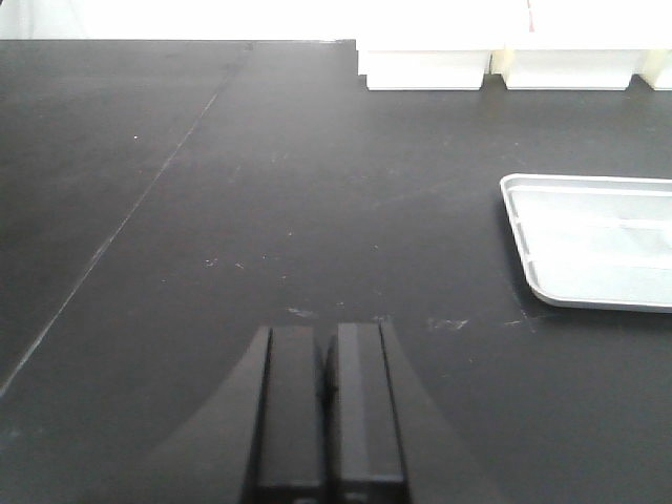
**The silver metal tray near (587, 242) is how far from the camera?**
~36.4 centimeters.

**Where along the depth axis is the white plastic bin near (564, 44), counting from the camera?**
~53.2 centimeters.

